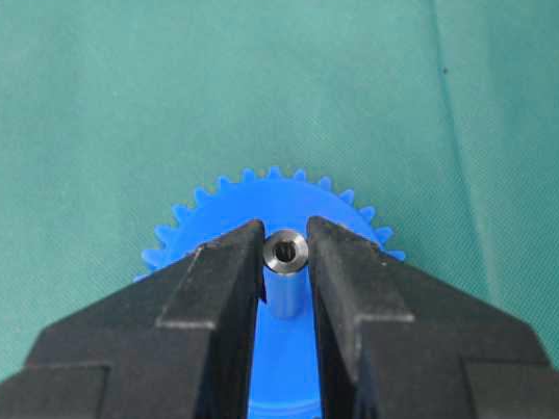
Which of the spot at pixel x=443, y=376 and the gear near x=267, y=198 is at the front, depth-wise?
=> The spot at pixel x=443, y=376
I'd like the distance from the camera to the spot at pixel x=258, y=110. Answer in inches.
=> Approx. 9.4 inches
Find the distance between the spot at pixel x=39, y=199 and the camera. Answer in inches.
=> Approx. 9.0 inches
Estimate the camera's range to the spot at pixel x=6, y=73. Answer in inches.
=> Approx. 9.5 inches
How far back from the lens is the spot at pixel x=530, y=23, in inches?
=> Approx. 10.0 inches
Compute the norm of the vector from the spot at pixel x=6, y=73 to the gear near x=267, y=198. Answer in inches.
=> Approx. 4.3 inches
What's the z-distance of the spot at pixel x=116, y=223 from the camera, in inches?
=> Approx. 8.9 inches
